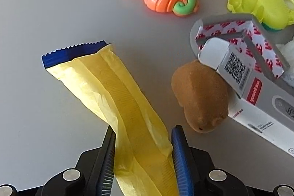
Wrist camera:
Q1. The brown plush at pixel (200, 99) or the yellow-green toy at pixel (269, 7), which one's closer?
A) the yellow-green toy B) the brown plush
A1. B

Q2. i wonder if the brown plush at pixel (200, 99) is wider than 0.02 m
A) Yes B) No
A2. A

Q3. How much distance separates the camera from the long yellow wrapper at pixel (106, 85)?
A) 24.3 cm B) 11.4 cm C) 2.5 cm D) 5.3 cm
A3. B

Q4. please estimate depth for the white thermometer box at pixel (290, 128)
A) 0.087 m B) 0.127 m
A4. B

